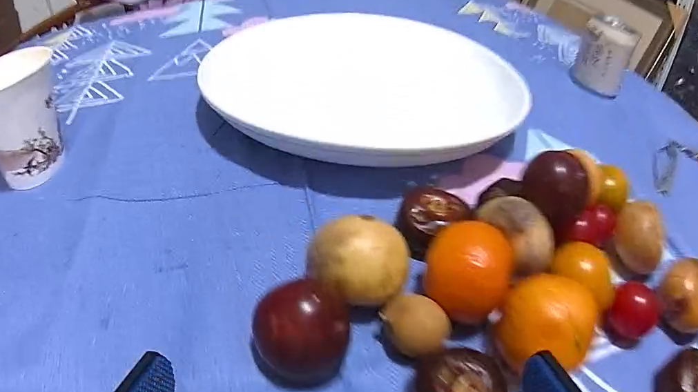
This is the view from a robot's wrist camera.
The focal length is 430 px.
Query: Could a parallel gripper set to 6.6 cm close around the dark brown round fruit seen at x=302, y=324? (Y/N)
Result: Y
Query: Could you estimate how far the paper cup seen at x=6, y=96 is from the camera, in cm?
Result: 18.3 cm
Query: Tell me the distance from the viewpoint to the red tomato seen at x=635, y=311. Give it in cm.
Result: 17.5 cm
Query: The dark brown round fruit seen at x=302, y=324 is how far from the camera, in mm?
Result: 151 mm
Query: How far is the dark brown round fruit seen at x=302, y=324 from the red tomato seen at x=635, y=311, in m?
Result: 0.163 m
